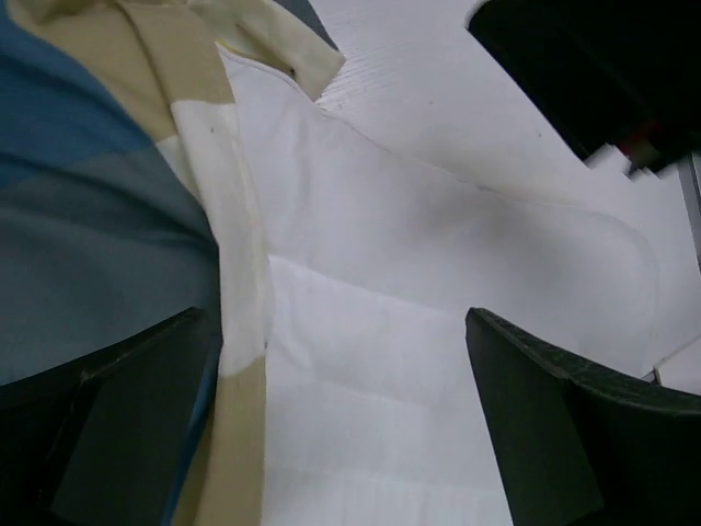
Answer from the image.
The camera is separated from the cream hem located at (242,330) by 298 mm.
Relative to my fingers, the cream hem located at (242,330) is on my left.
